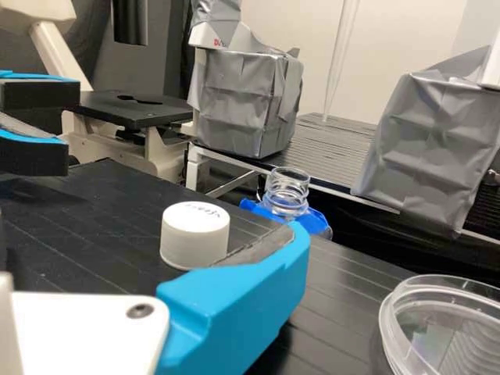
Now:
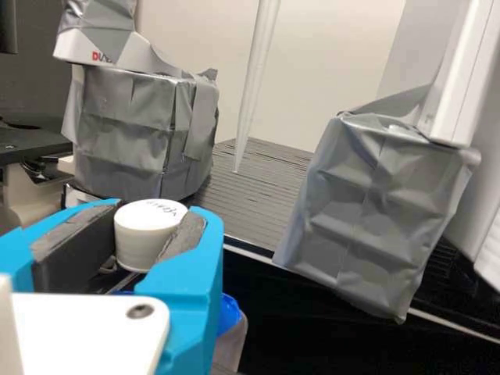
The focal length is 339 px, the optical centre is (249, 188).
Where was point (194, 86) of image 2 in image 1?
[287, 61]
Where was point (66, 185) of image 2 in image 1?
[189, 142]
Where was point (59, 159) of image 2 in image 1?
[182, 125]
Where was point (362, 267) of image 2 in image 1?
[424, 192]
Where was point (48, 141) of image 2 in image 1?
[173, 111]
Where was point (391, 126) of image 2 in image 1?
[451, 78]
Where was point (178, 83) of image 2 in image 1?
[277, 58]
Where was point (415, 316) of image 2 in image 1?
[468, 236]
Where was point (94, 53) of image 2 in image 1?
[215, 40]
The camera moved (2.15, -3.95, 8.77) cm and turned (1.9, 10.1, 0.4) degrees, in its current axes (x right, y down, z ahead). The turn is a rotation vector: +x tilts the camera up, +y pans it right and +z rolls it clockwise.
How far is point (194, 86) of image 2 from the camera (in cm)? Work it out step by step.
In image 1: (287, 61)
Lens distortion: small
Corrected for the turn = (287, 61) rotated by (-1.9, -10.1, -0.4) degrees = (226, 74)
Parallax in x = 226 - 194 = 32 px
Pixels from centre = 226 - 249 = -23 px
Depth = (focal length * move right - pixels from centre * move ahead) / parallax = (339 * 2.15 - (-23) * 8.77) / 32 = (728.85 - (-201.71)) / 32 = 930.56 / 32 = 29.1 cm
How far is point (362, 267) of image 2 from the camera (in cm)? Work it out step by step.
In image 1: (424, 192)
Lens distortion: small
Corrected for the turn = (424, 192) rotated by (-1.9, -10.1, -0.4) degrees = (354, 202)
Parallax in y = 202 - 267 = -65 px
Pixels from centre = 202 - 188 = 14 px
Depth = (focal length * move down - pixels from centre * move ahead) / parallax = (339 * (-3.95) - 14 * 8.77) / (-65) = (-1339.05 - 122.78) / (-65) = -1461.83 / (-65) = 22.5 cm
